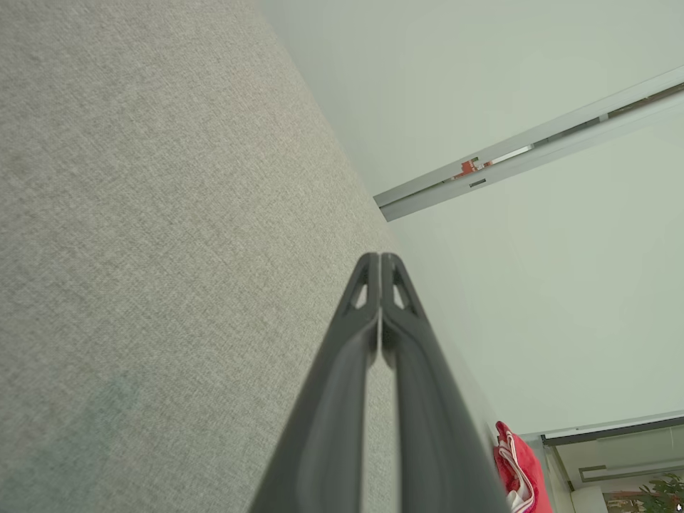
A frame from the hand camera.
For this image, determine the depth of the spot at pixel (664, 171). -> Approximately 62 cm
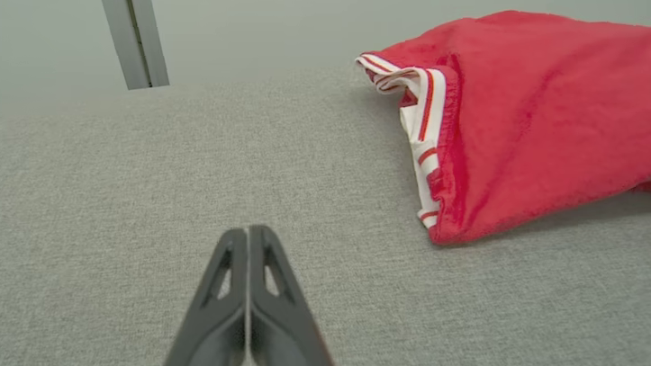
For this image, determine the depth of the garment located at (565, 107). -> Approximately 29 cm
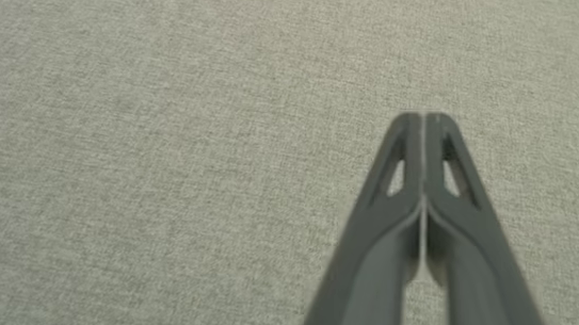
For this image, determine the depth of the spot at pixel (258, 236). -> Approximately 20 cm
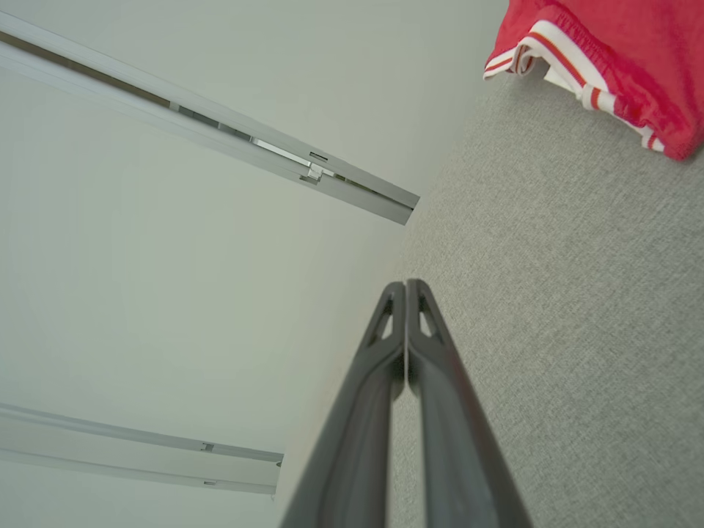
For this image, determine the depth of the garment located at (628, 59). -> Approximately 16 cm
